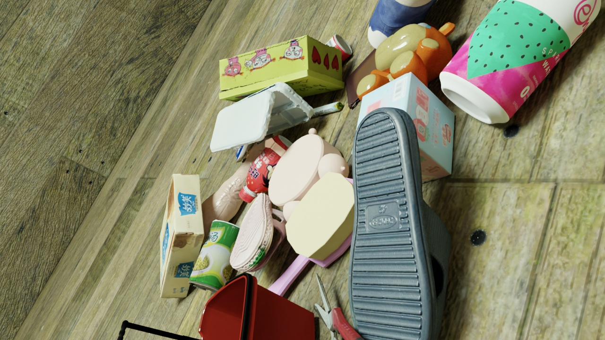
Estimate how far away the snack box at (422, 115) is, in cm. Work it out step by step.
Edge pixels: (362, 96), (451, 171)
Actual span ≈ 14.1 cm
Apparent span = sqrt((451 - 362)^2 + (171 - 96)^2) = 116 px
Focal length ≈ 430 px
Distance from the camera = focal length * actual span / apparent span = 430 * 14.1 / 116 = 52.3 cm
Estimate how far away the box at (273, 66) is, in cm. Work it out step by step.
Edge pixels: (219, 75), (342, 62)
Actual span ≈ 23.5 cm
Apparent span = sqrt((342 - 219)^2 + (75 - 62)^2) = 124 px
Distance from the camera = focal length * actual span / apparent span = 430 * 23.5 / 124 = 81.5 cm
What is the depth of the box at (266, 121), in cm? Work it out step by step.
Edge pixels: (210, 150), (312, 107)
Actual span ≈ 20.8 cm
Apparent span = sqrt((312 - 210)^2 + (150 - 107)^2) = 111 px
Distance from the camera = focal length * actual span / apparent span = 430 * 20.8 / 111 = 80.6 cm
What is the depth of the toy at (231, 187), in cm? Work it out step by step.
Edge pixels: (264, 141), (204, 241)
Actual span ≈ 24.5 cm
Apparent span = sqrt((264 - 204)^2 + (241 - 141)^2) = 117 px
Distance from the camera = focal length * actual span / apparent span = 430 * 24.5 / 117 = 90.0 cm
